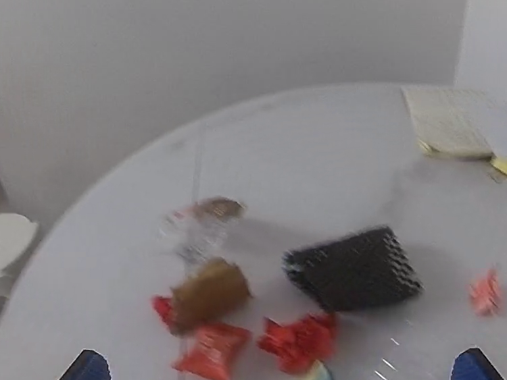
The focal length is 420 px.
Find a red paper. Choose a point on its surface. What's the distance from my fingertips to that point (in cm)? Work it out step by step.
Where the fingertips would meet: pixel (282, 350), depth: about 12.9 cm
Red paper: pixel (301, 342), depth: about 37.5 cm
Ahead = object depth - fingertip depth = 37.5 - 12.9 = 24.6 cm
Right of the fingertips: about 1.9 cm
Down from the fingertips: about 6.1 cm
Straight-line distance = sqrt(ahead^2 + right^2 + down^2) = sqrt(24.6^2 + 1.9^2 + 6.1^2) = 25.4 cm
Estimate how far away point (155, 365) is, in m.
0.390
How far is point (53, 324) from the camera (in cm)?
42.5
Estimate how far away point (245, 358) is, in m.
0.397
